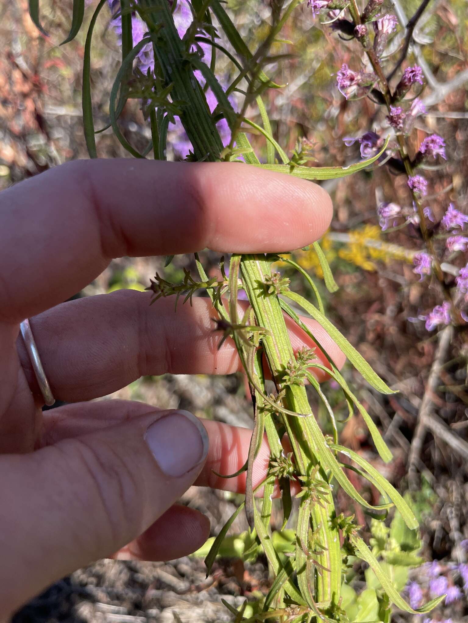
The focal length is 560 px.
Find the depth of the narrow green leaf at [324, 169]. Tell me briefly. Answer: Looks like 12.0 centimeters.
